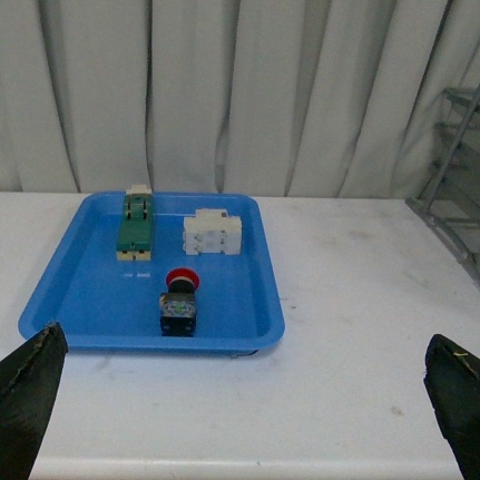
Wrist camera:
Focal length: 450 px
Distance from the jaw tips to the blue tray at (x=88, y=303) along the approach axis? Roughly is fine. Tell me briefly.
13 in forward.

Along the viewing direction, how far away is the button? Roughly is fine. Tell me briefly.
18 in or so.

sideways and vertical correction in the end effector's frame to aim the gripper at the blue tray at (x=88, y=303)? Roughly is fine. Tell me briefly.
It's 5 in left and 10 in down.

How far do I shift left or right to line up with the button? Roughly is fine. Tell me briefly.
Approximately 1 in left.

